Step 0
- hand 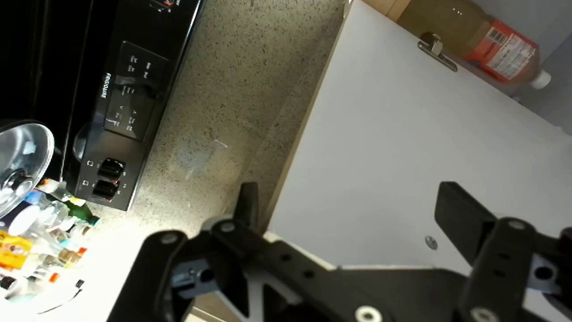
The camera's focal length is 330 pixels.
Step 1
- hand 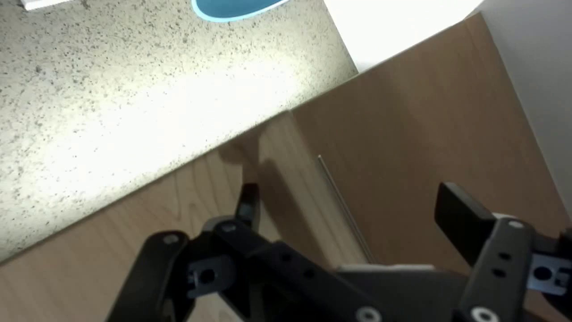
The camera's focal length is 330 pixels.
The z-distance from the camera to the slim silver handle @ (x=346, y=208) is 31.6 centimetres.
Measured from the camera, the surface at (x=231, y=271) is 11.6 centimetres away.
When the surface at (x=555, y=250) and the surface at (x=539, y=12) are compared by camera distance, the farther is the surface at (x=539, y=12).
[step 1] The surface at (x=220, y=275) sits 11.6 centimetres from the camera.
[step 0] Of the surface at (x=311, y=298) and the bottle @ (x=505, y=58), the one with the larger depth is the bottle @ (x=505, y=58).
